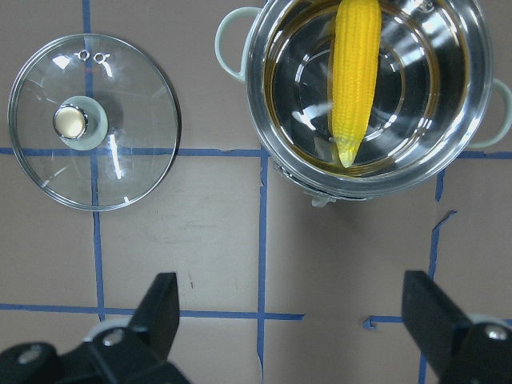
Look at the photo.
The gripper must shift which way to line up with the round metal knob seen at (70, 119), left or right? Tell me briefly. Left for the round metal knob seen at (70, 119).
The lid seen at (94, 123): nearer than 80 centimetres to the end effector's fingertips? yep
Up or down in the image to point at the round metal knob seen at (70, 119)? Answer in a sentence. Move the hand up.
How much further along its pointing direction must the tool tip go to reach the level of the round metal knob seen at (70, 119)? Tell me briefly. 30.4 centimetres in the pointing direction.
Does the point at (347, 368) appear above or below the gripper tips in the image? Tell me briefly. The point at (347, 368) appears below the gripper tips in the image.
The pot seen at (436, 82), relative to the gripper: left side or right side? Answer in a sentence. It's right for the pot.
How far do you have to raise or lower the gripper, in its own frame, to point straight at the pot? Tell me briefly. Roughly 10.2 centimetres up.
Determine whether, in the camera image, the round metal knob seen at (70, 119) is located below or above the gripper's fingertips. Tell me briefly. The round metal knob seen at (70, 119) appears above the gripper's fingertips in the camera image.
